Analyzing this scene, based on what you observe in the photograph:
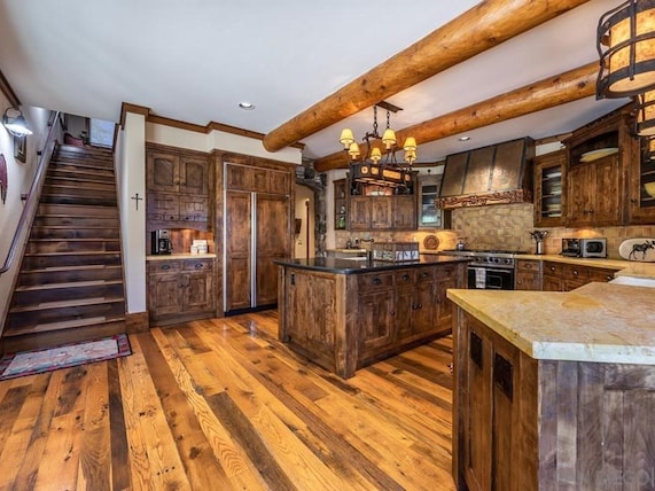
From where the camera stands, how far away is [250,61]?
2817 millimetres

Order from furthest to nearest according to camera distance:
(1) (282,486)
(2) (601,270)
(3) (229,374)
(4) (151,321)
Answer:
(4) (151,321)
(2) (601,270)
(3) (229,374)
(1) (282,486)

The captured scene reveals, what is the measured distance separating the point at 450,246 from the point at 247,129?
175 inches

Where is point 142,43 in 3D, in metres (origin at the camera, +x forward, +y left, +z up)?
(2.58, 1.51, 1.66)

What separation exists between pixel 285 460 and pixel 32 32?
3653 mm

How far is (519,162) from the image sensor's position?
480 cm

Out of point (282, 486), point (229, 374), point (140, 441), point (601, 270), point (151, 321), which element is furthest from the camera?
point (151, 321)

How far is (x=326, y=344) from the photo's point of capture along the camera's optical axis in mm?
2893

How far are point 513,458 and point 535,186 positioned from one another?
4987 mm

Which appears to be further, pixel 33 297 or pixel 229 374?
pixel 33 297

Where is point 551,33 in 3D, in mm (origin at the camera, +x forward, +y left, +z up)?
(2321, -1697, 1603)

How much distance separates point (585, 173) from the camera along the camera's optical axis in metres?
4.01

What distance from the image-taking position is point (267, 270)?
16.6ft

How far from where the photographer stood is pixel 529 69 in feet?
9.25

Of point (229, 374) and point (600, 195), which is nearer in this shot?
point (229, 374)

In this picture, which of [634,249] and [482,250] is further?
[482,250]

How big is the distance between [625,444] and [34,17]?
13.1 ft

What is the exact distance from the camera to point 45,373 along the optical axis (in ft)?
9.14

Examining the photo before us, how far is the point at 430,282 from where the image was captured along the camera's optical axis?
3417mm

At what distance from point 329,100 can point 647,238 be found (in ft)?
13.4

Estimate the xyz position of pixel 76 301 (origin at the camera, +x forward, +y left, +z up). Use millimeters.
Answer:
(3857, 3070, -681)

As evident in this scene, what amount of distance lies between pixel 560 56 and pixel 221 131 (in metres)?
4.04

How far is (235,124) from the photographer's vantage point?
4.50 meters
